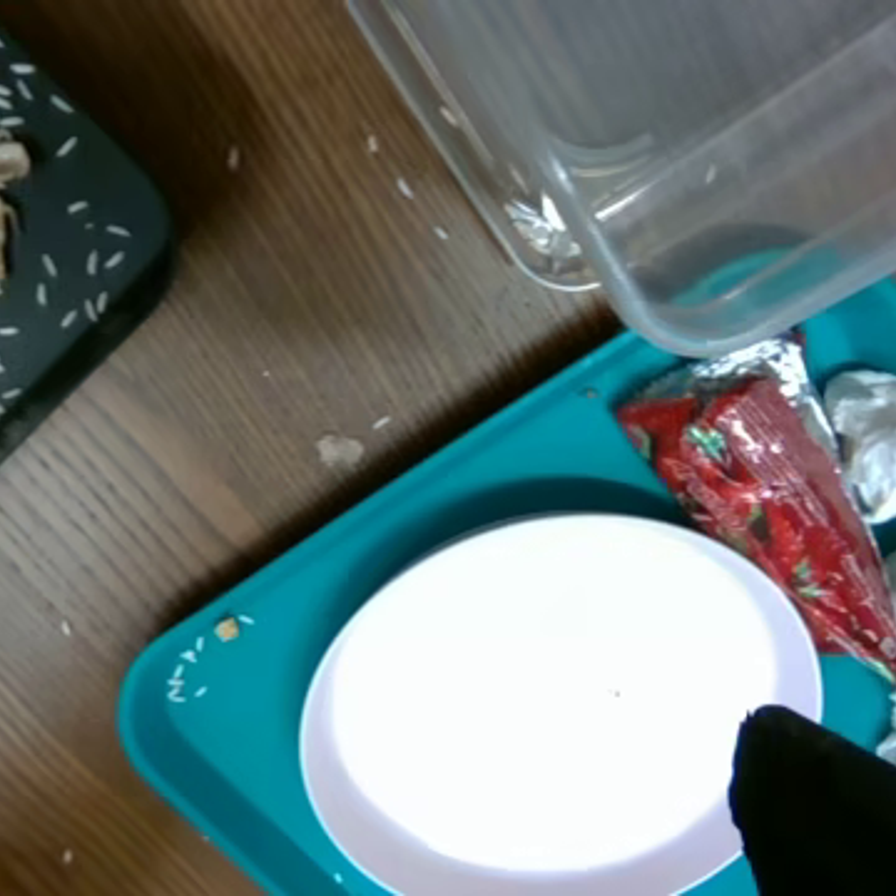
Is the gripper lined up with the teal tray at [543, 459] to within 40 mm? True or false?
False.
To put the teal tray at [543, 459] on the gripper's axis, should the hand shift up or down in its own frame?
To aim directly at the teal tray at [543, 459], the end effector must shift, in its own frame, down.
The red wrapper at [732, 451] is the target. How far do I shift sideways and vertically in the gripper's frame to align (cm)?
You'd move 11.5 cm to the right and 3.5 cm down.
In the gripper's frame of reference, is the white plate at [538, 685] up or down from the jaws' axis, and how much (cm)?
Go 13.8 cm down.
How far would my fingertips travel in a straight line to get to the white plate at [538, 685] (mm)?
The white plate at [538, 685] is 222 mm away.
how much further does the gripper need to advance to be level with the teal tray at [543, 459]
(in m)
The teal tray at [543, 459] is 0.170 m ahead.
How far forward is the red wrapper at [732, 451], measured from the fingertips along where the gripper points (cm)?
Approximately 14.6 cm.
